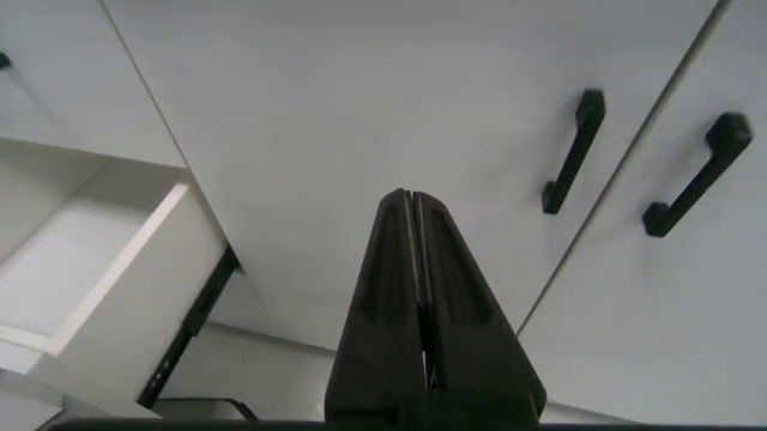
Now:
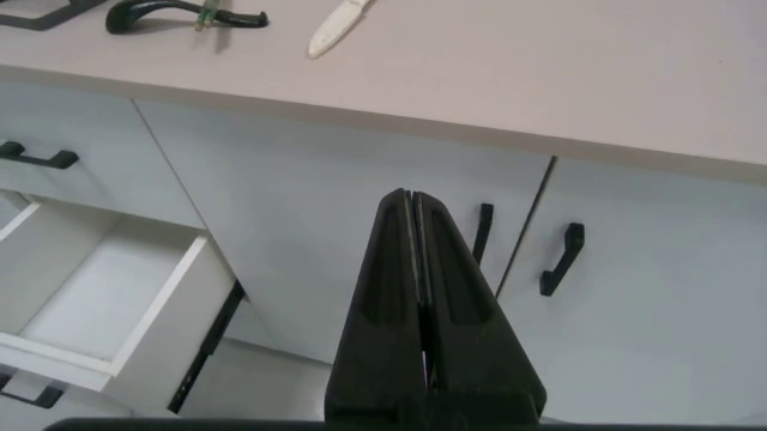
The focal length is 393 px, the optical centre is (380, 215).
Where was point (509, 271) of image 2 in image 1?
[601, 204]
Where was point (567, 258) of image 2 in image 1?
[711, 168]
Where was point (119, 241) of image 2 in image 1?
[87, 201]
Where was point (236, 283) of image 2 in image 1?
[228, 248]
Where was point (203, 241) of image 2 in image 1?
[184, 187]
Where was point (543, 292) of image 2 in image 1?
[650, 232]
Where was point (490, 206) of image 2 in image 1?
[599, 94]
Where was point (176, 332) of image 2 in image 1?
[148, 302]
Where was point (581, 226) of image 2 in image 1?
[741, 117]
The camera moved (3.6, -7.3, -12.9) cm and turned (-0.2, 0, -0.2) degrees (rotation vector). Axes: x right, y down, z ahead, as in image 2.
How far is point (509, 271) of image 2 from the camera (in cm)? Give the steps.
Match in image 1: (601, 204)
Lens distortion: small
Without the rotation = (601, 204) rotated by (0.2, 0, 0.2) degrees = (601, 203)
Parallax in x = 601 - 509 = 92 px
Pixels from centre = 601 - 380 = 221 px
Depth = (focal length × move right - pixels from centre × move ahead) / parallax = (393 × 3.6 - 221 × (-12.9)) / 92 = (1414.8 - (-2850.9)) / 92 = 4265.7 / 92 = 46.4 cm
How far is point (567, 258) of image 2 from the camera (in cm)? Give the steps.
Match in image 1: (711, 168)
Lens distortion: small
Without the rotation = (711, 168) rotated by (0.2, 0, 0.2) degrees = (711, 168)
Parallax in x = 711 - 567 = 144 px
Pixels from centre = 711 - 380 = 331 px
Depth = (focal length × move right - pixels from centre × move ahead) / parallax = (393 × 3.6 - 331 × (-12.9)) / 144 = (1414.8 - (-4269.9)) / 144 = 5684.7 / 144 = 39.5 cm
